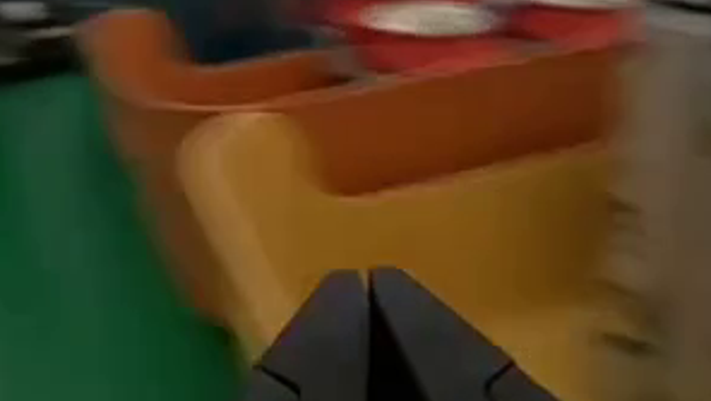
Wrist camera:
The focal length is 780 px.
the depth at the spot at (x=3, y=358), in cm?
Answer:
I'd estimate 33.8 cm.
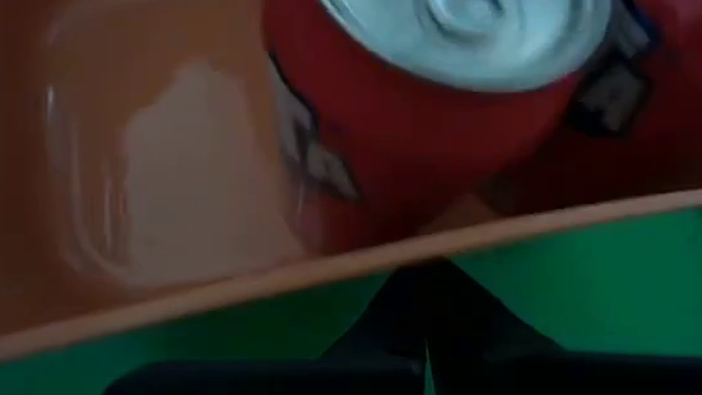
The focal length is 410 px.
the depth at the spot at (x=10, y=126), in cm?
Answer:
I'd estimate 17.3 cm.
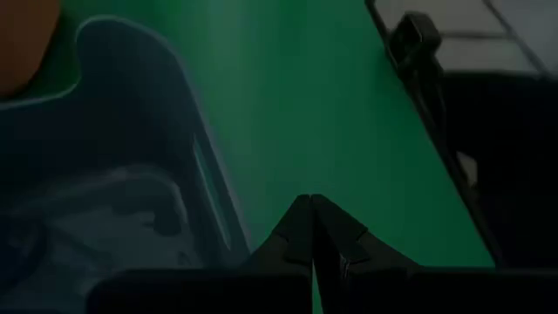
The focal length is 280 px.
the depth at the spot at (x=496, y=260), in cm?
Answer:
I'd estimate 23.6 cm.
